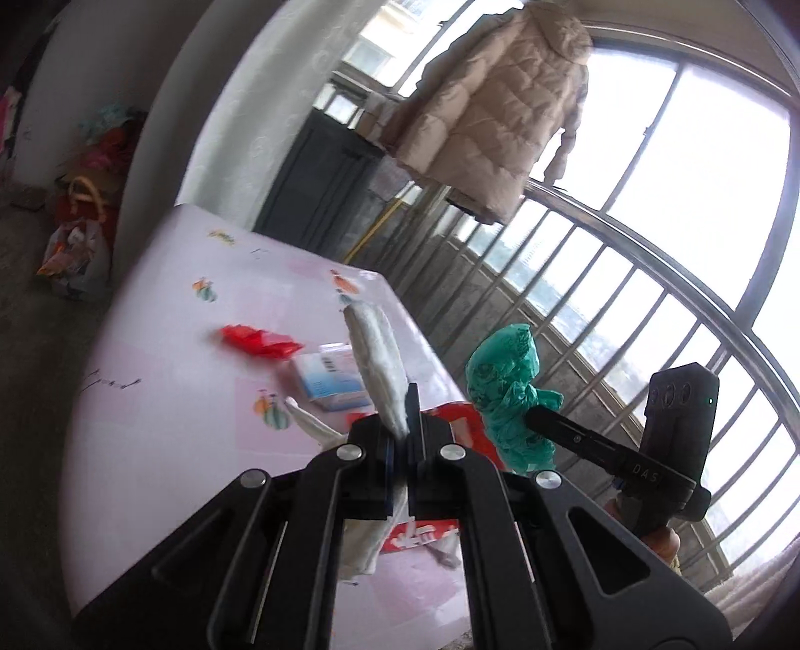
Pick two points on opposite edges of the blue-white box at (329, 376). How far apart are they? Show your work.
Physical span ≈ 8.4 cm
Edges: (319, 349), (342, 411)
Span in the image = √((342 − 319)² + (411 − 349)²) = 66 px
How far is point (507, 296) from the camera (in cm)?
120.7
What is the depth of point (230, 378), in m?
0.30
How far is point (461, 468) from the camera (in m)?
0.07
